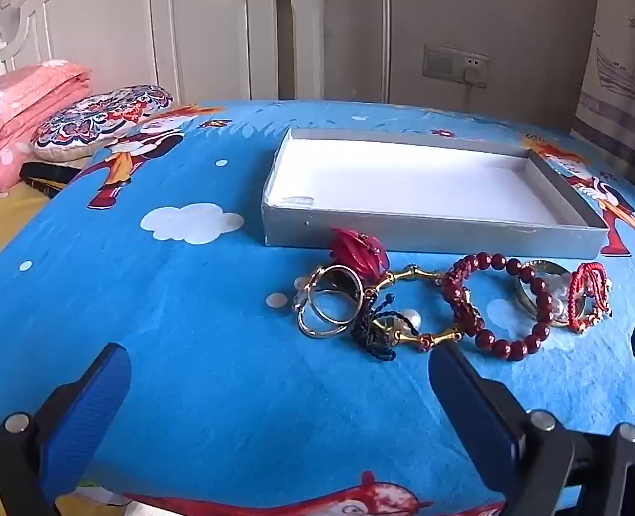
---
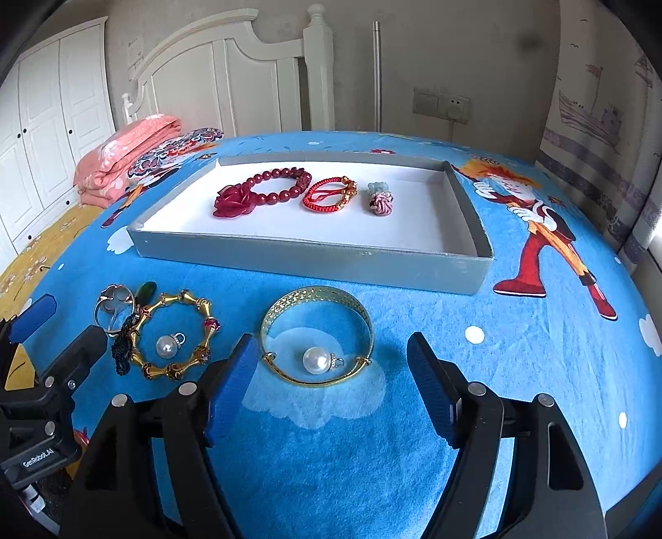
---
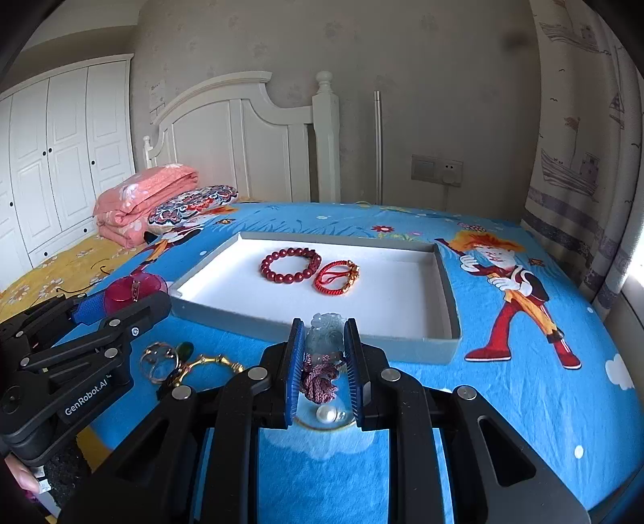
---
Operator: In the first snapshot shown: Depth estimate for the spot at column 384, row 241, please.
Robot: About 250 millimetres
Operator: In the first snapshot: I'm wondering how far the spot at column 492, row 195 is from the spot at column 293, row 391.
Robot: About 276 millimetres
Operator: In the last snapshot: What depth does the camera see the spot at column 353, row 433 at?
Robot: About 140 millimetres
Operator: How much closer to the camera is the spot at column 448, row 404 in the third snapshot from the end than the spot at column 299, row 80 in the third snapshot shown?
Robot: 675 millimetres
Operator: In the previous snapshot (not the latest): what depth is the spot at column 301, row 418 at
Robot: About 104 millimetres
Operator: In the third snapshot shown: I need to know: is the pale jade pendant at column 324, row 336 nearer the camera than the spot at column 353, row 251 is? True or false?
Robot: True
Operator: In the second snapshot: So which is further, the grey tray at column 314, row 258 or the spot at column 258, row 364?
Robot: The grey tray at column 314, row 258
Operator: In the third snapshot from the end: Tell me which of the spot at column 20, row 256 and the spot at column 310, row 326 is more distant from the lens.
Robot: The spot at column 20, row 256
